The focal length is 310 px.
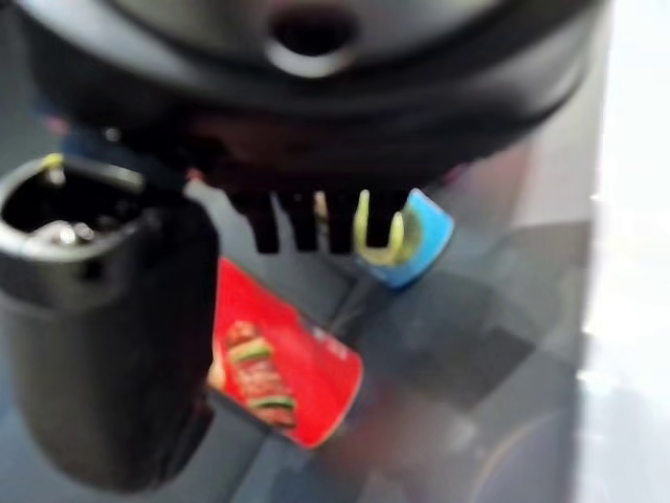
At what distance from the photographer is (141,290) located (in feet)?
0.180

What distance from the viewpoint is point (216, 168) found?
2.46 inches

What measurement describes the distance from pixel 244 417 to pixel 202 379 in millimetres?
218

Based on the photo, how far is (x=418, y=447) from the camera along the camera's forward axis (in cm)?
13.2

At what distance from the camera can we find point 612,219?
4.78 inches

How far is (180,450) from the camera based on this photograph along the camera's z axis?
0.282 feet

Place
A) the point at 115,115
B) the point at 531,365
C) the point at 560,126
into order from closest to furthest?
the point at 115,115 < the point at 531,365 < the point at 560,126

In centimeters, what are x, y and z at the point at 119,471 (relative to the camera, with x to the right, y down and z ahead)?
(-4.9, 4.8, 7.1)

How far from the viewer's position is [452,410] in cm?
12.9

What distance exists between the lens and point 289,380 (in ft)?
0.578

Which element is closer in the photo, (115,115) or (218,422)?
(115,115)

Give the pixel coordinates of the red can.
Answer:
[288, 367]

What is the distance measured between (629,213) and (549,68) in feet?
0.337

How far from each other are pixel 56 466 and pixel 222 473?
0.210 m

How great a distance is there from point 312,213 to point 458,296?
10.7cm

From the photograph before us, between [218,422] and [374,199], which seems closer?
[374,199]

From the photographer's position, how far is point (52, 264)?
4.8cm

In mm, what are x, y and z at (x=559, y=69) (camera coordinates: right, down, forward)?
(35, -30, 49)
